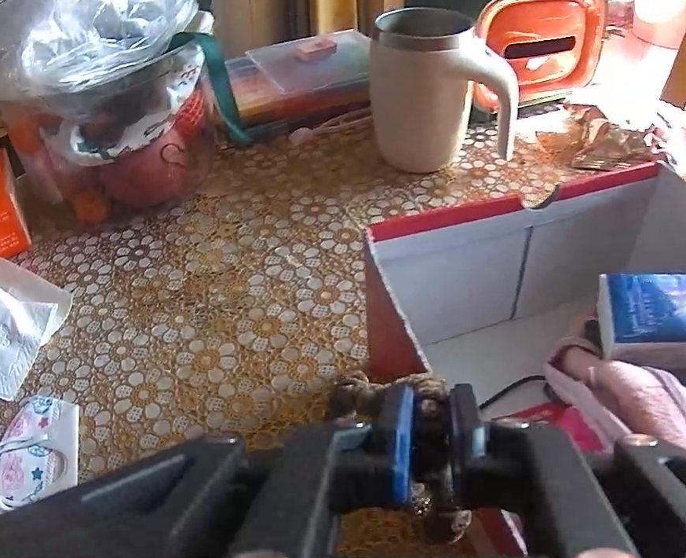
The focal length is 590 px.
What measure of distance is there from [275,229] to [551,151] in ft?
0.93

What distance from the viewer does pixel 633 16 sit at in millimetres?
2248

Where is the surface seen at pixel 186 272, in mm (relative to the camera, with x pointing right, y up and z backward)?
(-123, 5, -447)

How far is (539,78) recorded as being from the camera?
1.893 ft

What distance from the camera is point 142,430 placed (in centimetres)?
34.4

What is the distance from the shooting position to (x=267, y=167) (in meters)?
0.55

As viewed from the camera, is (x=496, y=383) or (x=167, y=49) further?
(x=167, y=49)

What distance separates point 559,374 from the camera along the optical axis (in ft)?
0.94

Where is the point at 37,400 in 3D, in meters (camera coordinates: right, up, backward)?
(-0.213, -0.083, -0.358)

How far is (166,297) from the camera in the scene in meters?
0.43

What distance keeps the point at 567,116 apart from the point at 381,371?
0.42m

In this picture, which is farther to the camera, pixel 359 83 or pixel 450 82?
pixel 359 83

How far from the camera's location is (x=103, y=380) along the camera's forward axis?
0.37m

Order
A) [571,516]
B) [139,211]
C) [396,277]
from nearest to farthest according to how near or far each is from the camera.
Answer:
[571,516]
[396,277]
[139,211]

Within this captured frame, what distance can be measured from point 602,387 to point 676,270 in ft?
0.52

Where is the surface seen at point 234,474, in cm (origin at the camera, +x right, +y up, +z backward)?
(-1.8, -3.0, -8.8)

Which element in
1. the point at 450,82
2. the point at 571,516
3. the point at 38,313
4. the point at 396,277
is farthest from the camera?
the point at 450,82

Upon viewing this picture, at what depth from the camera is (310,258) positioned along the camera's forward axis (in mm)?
450

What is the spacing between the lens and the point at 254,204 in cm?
50.5

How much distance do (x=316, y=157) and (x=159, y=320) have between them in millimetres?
230

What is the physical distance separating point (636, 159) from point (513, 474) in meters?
0.52

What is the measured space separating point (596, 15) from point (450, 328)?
0.42 meters

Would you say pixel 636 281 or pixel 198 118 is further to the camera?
pixel 198 118
